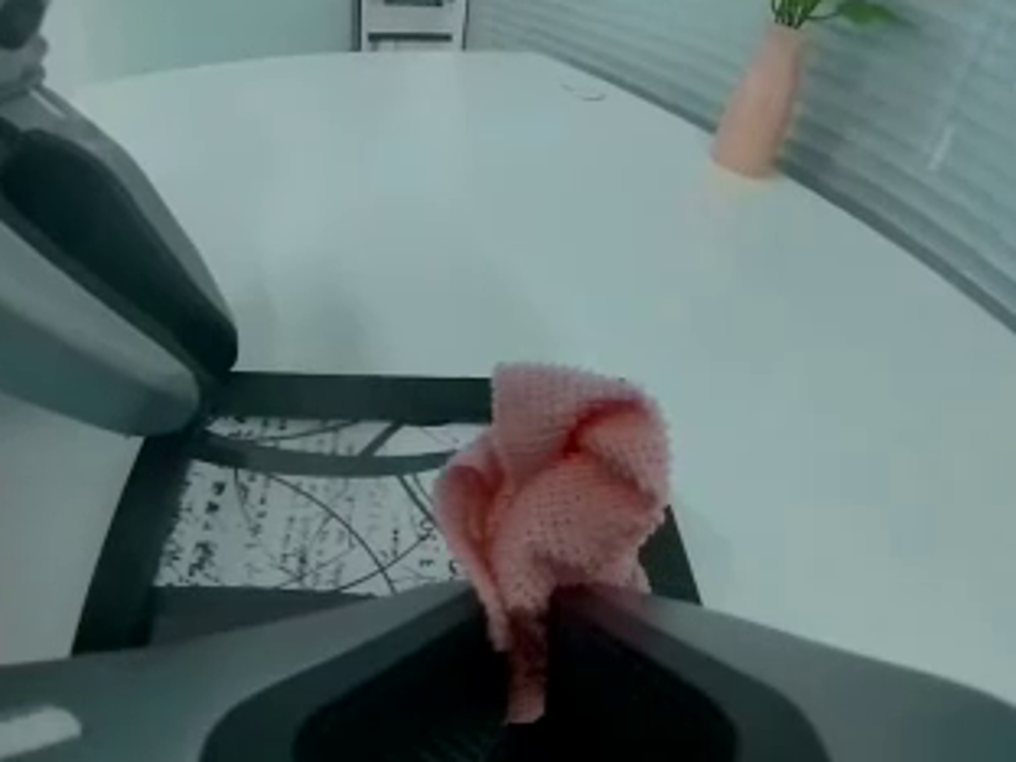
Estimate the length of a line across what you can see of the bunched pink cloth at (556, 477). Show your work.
Real size ≈ 5.5 cm
Endpoints: (508, 659), (585, 373)
Size in the image = √((585 − 508)² + (659 − 373)²) = 296 px
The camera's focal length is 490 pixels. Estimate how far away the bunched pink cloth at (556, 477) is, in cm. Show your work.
Depth = focal length × real size / size in the image = 490 × 5.5 / 296 = 9.1 cm
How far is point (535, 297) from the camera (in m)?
0.221
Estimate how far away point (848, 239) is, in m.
0.337
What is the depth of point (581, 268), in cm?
24.5
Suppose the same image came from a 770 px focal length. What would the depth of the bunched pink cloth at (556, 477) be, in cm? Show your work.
Depth = focal length × real size / size in the image = 770 × 5.5 / 296 = 14.3 cm
